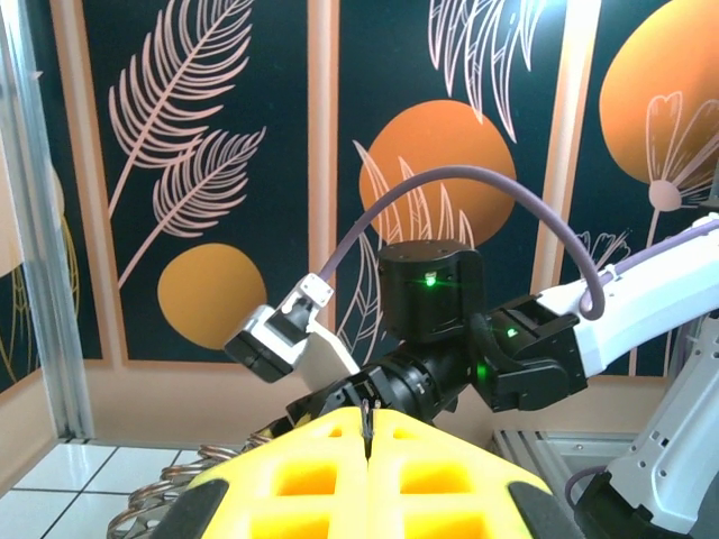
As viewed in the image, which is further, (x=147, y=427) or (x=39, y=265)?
(x=147, y=427)

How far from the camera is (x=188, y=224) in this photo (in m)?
0.683

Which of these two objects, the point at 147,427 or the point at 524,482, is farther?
the point at 147,427

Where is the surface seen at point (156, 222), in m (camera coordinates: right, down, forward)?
(-0.309, -0.076, 0.683)

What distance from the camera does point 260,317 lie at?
0.884 ft

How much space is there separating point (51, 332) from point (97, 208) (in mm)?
217

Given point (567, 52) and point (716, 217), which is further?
point (567, 52)

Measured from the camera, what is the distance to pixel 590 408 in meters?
0.748

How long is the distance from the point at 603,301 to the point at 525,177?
389mm

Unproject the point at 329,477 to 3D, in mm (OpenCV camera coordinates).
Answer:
(-4, 33, 71)

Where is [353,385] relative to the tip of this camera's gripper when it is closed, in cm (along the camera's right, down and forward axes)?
(-0.4, 3.1, 16.0)

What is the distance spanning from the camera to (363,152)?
25.54 inches

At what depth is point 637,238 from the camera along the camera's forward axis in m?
0.679

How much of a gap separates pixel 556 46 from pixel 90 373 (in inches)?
35.00

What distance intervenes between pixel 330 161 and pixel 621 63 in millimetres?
428

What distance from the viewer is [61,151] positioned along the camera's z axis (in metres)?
0.653

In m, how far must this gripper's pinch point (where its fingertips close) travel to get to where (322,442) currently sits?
0.020

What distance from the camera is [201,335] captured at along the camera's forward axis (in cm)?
73.3

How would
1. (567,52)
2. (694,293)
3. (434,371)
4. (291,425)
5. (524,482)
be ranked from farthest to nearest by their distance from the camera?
(567,52) → (694,293) → (434,371) → (291,425) → (524,482)

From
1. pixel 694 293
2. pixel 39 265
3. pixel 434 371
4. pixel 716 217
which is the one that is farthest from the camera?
pixel 39 265

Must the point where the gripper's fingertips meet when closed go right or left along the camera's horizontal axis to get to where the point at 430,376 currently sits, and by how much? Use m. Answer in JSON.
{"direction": "right", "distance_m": 0.048}

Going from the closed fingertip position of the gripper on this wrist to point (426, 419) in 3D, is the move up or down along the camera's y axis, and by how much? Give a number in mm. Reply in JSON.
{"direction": "down", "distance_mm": 63}

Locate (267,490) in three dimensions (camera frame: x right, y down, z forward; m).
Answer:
(-0.014, 0.033, 0.067)

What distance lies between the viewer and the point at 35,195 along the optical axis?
64.9 cm

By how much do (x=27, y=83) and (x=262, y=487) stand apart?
0.768 m

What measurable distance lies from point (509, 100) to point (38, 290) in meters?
0.762

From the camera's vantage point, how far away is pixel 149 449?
2.265 ft
